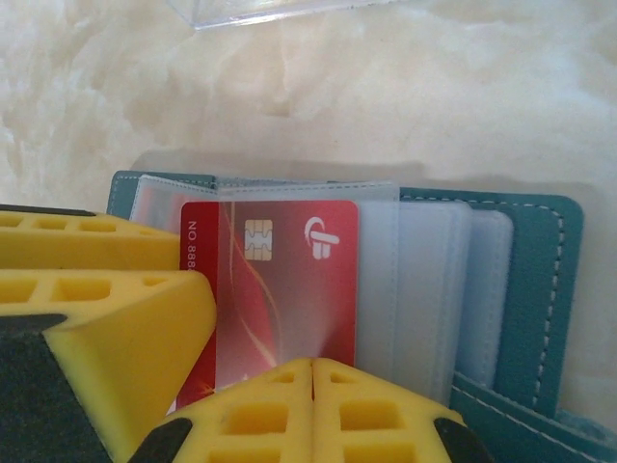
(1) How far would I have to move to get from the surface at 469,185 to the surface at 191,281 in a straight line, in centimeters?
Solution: Approximately 6.9 cm
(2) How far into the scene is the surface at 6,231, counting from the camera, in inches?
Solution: Approximately 3.8 in
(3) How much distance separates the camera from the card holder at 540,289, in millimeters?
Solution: Approximately 76 mm
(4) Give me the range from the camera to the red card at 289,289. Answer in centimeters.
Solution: Approximately 9.8 cm
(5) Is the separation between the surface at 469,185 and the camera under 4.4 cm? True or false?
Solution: False
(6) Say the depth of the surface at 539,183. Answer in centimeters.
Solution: Approximately 8.0 cm
